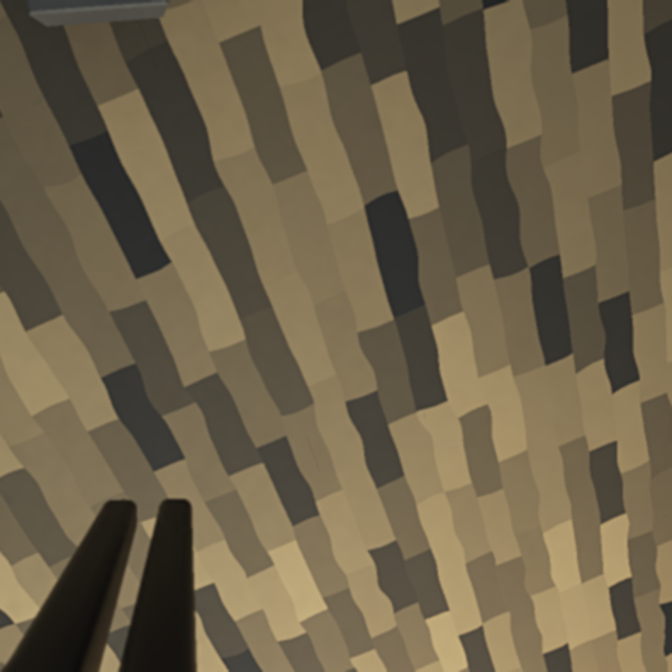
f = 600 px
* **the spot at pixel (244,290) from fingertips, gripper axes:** 2.3cm right, 3.1cm up, 10.9cm forward
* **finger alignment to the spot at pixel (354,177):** 6.3cm right, 7.2cm up
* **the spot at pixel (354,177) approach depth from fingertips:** 10.7cm
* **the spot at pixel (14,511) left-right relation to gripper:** left
